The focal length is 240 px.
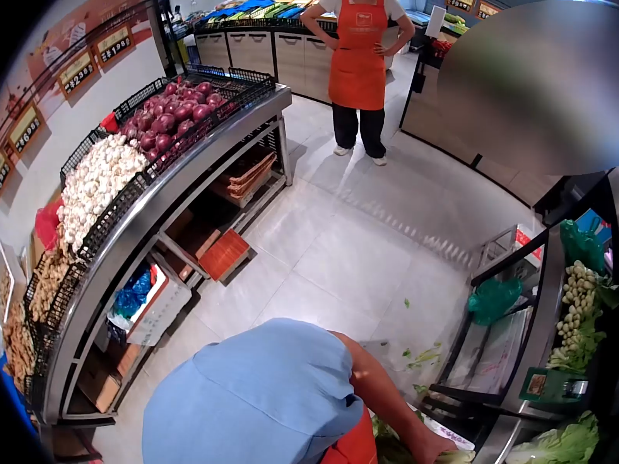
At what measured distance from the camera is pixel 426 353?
114.5 centimetres

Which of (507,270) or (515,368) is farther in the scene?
(507,270)

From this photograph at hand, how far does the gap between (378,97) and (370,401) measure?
63.35 inches

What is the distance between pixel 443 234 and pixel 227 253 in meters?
1.452

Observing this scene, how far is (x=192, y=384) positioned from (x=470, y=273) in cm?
174.0

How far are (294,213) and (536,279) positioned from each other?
1679 millimetres

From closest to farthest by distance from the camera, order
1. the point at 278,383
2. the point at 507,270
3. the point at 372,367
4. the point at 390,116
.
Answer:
the point at 278,383 < the point at 372,367 < the point at 507,270 < the point at 390,116

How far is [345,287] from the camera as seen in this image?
4.436ft

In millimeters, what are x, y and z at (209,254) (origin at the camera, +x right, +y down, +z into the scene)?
(-575, 127, 1278)

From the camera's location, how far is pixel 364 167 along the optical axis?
1.804 metres

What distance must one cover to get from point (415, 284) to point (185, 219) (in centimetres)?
146.9

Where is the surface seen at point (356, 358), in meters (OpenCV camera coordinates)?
(0.071, 0.201, 0.334)

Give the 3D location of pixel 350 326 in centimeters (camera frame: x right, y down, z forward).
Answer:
(22.7, 54.8, 129.2)

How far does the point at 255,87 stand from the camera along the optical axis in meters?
0.944

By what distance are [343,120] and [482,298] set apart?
5.225 feet

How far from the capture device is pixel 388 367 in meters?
1.151

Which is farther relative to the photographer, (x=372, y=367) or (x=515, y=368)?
(x=515, y=368)

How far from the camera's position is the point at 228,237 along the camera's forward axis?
1.328 metres

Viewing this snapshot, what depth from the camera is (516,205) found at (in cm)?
177.2

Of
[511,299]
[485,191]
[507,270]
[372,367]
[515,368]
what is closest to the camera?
[372,367]

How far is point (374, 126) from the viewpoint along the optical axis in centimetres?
157.7

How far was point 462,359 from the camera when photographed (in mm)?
1097
